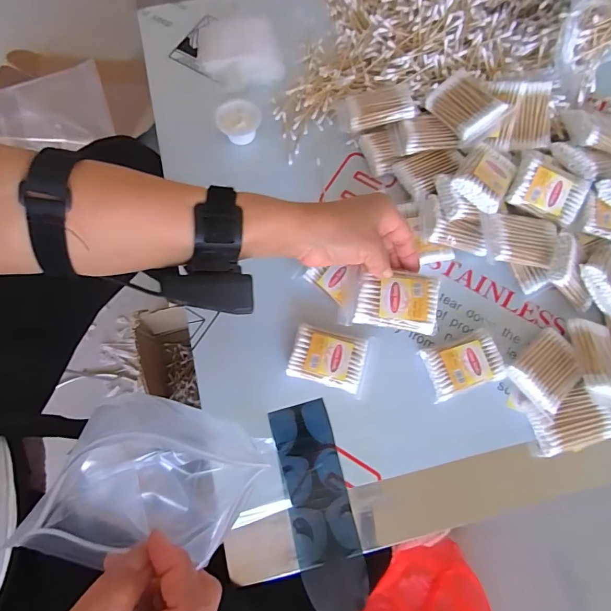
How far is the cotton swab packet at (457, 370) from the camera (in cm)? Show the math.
Opposite edges: (429, 377), (499, 352)
Real size ≈ 7.9 cm
Size in pixels = √((499 − 429)² + (377 − 352)²) = 74 px
Focal length ≈ 400 px
Depth = focal length × real size ÷ size in pixels = 400 × 7.9 ÷ 74 = 42.7 cm
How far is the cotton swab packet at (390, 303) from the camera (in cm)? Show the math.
Opposite edges: (352, 303), (438, 303)
Real size ≈ 8.0 cm
Size in pixels = 438 − 352 = 86 px
Depth = focal length × real size ÷ size in pixels = 400 × 8.0 ÷ 86 = 37.2 cm
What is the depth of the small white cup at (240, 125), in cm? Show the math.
Opposite edges: (214, 118), (261, 118)
Real size ≈ 5.9 cm
Size in pixels = 261 − 214 = 47 px
Depth = focal length × real size ÷ size in pixels = 400 × 5.9 ÷ 47 = 50.2 cm
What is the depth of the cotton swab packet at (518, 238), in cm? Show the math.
Opposite edges: (482, 232), (556, 243)
Real size ≈ 8.1 cm
Size in pixels = √((556 − 482)² + (243 − 232)²) = 75 px
Depth = focal length × real size ÷ size in pixels = 400 × 8.1 ÷ 75 = 43.2 cm
